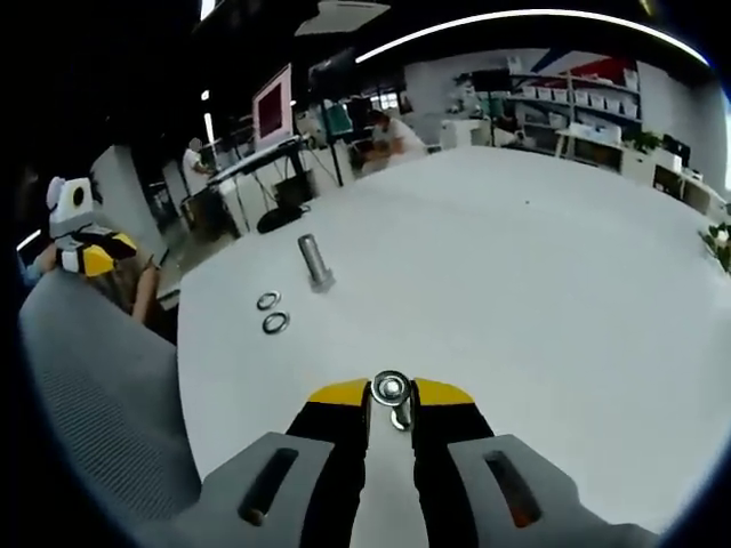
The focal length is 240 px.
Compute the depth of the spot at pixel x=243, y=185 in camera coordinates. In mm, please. ~1648 mm
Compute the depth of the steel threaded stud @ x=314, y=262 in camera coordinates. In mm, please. ~270 mm
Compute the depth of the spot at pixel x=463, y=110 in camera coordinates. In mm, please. ~3752 mm
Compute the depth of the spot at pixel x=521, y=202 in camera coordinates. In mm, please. ~387 mm
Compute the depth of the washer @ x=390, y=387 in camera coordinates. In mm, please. ~114 mm
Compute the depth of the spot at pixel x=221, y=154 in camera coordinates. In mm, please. ~3484 mm
